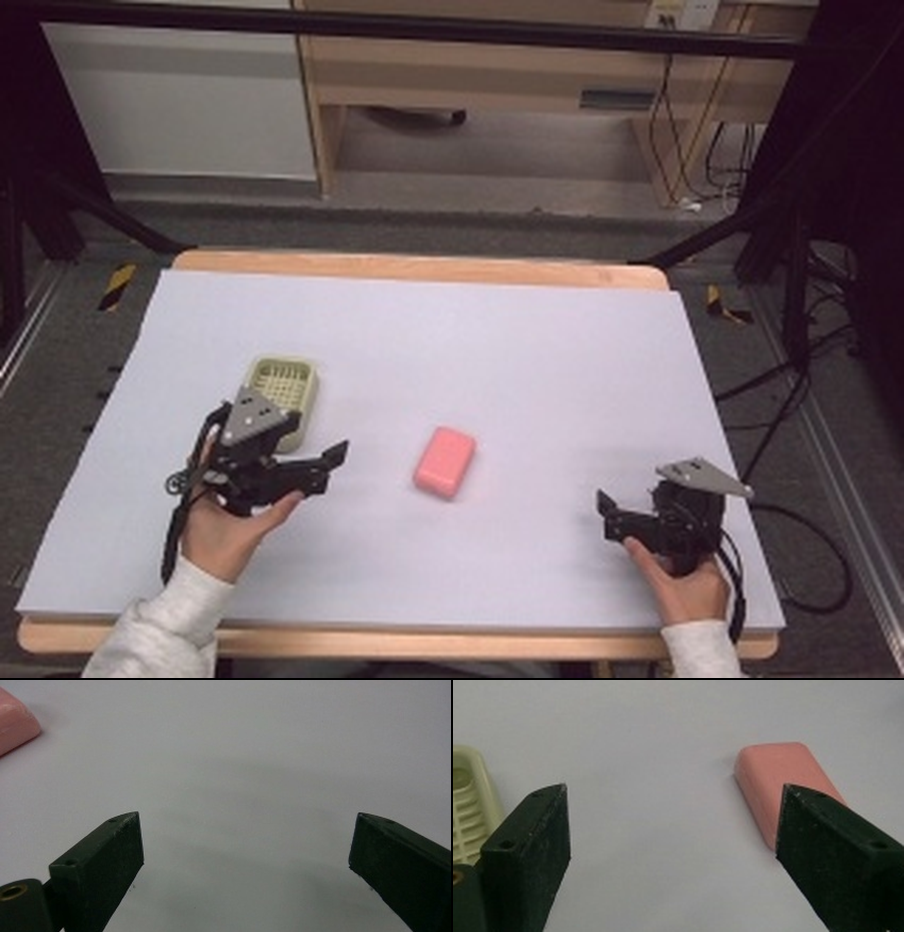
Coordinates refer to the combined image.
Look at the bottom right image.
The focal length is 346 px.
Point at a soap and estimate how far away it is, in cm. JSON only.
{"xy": [777, 772], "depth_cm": 22.9}
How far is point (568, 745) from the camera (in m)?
0.28
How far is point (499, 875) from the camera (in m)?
0.07
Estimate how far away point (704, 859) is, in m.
0.22
